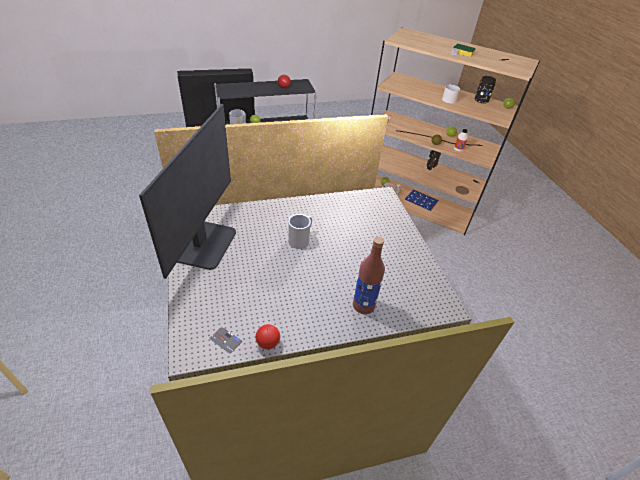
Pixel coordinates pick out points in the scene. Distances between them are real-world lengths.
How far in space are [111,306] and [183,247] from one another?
1.27m

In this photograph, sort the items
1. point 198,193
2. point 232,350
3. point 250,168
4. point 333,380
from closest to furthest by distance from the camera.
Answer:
1. point 333,380
2. point 232,350
3. point 198,193
4. point 250,168

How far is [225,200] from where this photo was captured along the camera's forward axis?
6.344ft

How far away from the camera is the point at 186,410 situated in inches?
41.96

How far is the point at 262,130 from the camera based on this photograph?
173.2cm

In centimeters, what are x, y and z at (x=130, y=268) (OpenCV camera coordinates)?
(-115.0, 17.3, 254.2)

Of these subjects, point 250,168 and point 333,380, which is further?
point 250,168

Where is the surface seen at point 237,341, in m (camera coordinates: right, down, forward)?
(-0.247, 0.304, 1.256)

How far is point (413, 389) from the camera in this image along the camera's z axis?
1342mm

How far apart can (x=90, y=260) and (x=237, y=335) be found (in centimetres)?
174.3

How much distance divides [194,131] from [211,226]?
1.295ft

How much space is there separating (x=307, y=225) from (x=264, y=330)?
1.562 feet

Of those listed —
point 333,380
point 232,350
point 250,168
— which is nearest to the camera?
point 333,380

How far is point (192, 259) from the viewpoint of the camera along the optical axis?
4.809 feet

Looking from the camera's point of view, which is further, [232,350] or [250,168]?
[250,168]

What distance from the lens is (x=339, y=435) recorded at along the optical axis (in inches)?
57.70

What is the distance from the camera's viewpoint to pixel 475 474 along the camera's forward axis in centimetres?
184.0

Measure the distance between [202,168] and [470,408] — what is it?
1690mm

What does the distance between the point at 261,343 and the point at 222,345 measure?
12.8 cm

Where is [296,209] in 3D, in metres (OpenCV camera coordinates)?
(-0.096, -0.125, 1.711)

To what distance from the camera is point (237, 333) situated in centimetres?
127.7

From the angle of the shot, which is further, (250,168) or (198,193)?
(250,168)

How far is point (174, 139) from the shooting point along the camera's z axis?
1.66 metres
